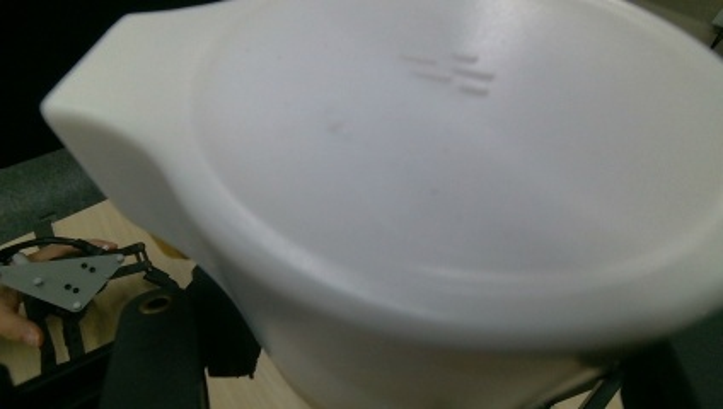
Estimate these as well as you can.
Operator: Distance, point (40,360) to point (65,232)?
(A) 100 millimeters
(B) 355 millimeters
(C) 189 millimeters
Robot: C
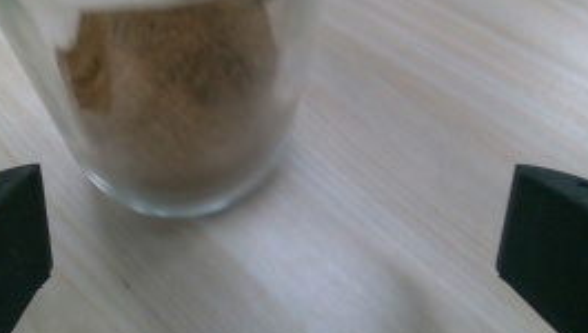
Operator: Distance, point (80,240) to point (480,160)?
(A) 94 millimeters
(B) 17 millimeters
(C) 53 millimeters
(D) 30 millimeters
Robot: A
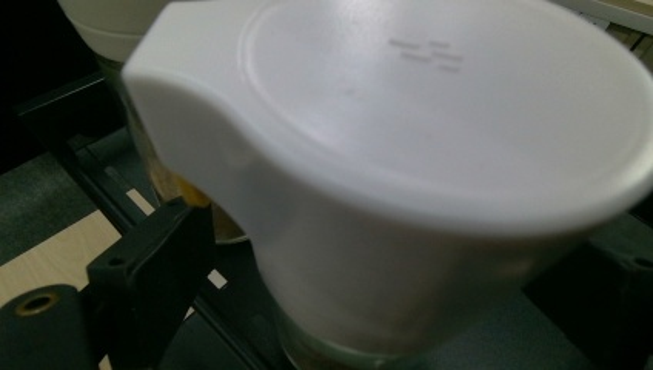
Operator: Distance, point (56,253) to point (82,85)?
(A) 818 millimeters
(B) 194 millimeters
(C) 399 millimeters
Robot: C
